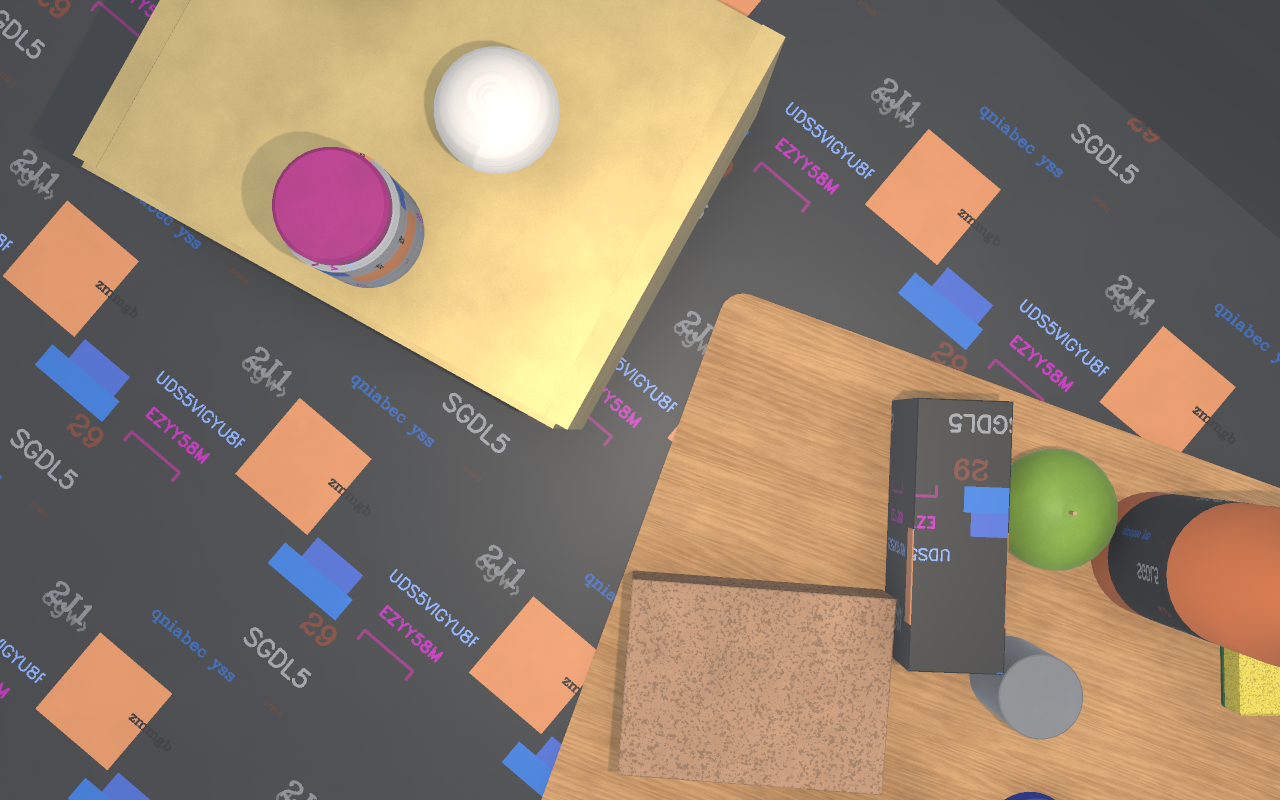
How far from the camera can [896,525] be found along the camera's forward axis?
1032mm

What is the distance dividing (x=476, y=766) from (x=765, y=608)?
0.241m

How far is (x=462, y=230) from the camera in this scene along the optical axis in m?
0.860

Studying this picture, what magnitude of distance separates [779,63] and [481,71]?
0.343 m

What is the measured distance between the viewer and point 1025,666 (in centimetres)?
98.0

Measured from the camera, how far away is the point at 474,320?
0.859 metres

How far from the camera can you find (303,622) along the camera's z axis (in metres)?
1.071

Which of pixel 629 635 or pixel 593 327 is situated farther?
pixel 629 635

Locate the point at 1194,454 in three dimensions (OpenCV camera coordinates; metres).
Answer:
(0.393, 0.039, 1.073)

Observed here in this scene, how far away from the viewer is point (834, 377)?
1.072m

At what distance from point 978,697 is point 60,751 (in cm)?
64.7

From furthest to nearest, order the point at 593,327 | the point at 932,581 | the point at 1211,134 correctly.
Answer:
the point at 1211,134 > the point at 932,581 > the point at 593,327

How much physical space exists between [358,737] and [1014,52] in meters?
0.674

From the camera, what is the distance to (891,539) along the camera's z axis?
105.0cm

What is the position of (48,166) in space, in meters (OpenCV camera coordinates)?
(-0.421, -0.166, 1.077)

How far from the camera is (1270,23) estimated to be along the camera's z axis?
3.309ft

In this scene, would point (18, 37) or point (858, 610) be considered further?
point (18, 37)
